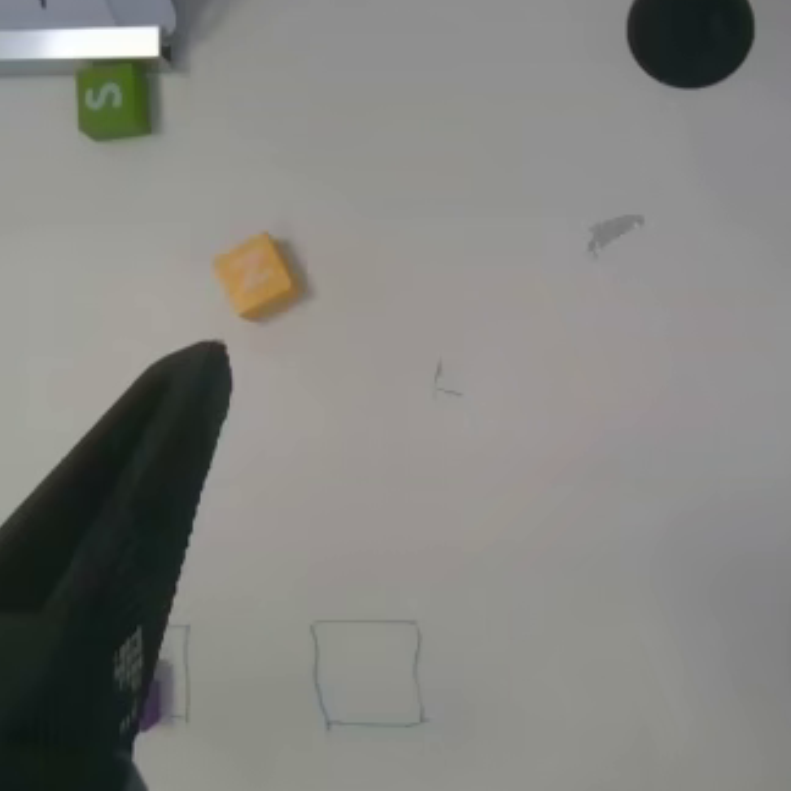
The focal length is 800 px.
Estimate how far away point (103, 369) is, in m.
0.381
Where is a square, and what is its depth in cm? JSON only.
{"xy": [362, 648], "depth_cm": 36.5}
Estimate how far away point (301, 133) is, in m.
0.381
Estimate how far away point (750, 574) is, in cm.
35.5
